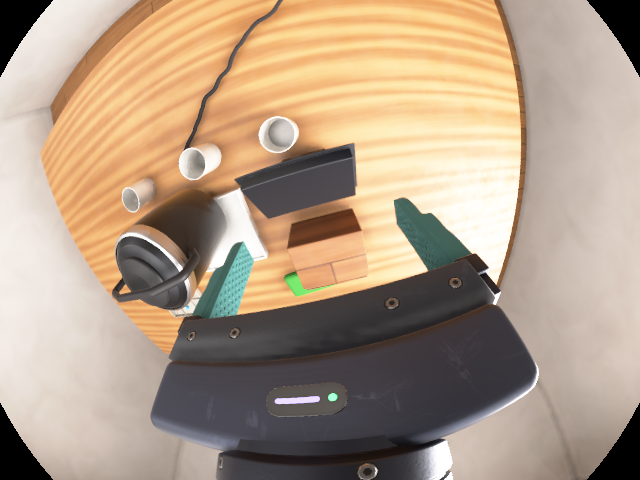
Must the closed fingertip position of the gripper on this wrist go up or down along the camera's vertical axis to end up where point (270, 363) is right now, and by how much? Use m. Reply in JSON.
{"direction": "down", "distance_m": 0.039}

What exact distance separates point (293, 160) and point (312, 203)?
90mm

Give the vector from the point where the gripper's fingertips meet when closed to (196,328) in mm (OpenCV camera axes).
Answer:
(-47, 39, -84)

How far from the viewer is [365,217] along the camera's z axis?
1.792ft

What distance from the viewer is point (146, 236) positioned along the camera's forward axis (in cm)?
27.0

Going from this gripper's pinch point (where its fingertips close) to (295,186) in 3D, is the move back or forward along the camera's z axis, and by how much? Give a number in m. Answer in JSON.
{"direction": "forward", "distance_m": 0.129}

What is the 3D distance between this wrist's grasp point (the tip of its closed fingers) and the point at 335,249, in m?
0.30

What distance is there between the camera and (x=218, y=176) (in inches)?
18.60

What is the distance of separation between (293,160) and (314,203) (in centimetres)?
9.2

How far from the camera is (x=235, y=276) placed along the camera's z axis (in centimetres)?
12.9

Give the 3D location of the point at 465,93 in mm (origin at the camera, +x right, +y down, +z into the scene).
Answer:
(369, -371, 370)

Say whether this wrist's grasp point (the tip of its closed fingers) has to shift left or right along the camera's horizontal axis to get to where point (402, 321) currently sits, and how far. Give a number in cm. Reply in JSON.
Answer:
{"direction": "right", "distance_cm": 2.2}

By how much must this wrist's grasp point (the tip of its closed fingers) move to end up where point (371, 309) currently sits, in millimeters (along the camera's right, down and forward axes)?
(15, 25, -95)

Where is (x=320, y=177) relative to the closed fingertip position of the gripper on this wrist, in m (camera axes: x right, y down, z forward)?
(0.001, -0.076, 0.121)

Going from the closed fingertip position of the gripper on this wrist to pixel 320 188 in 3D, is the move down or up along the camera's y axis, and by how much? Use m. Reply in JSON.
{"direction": "up", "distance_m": 0.067}

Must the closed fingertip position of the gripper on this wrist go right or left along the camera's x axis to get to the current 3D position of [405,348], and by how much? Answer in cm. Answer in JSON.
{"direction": "right", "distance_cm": 2.1}

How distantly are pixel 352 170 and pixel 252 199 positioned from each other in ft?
0.47

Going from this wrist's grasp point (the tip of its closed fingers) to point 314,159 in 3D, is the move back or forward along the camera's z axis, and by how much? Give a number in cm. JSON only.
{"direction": "forward", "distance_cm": 10.3}

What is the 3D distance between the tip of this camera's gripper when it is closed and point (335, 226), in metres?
0.32

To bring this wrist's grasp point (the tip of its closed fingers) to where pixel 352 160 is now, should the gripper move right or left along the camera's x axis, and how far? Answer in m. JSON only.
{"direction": "right", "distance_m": 0.040}
